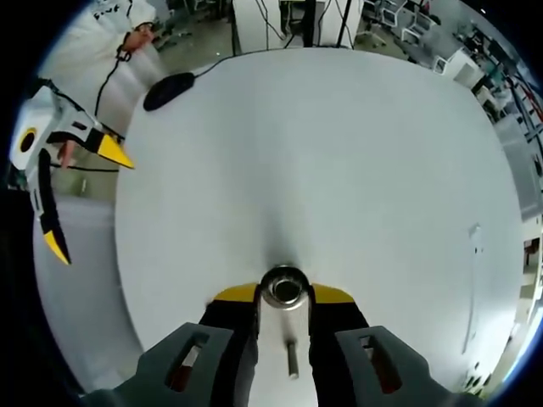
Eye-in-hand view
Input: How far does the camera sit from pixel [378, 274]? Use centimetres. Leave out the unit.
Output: 17.3
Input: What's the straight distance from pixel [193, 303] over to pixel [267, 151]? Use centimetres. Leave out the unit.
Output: 20.0
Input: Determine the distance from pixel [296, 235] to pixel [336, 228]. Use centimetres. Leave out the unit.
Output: 4.4
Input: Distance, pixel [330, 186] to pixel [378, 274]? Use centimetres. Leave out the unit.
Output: 11.6
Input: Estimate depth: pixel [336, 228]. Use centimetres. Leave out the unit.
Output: 18.6
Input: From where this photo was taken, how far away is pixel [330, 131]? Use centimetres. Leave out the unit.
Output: 21.2
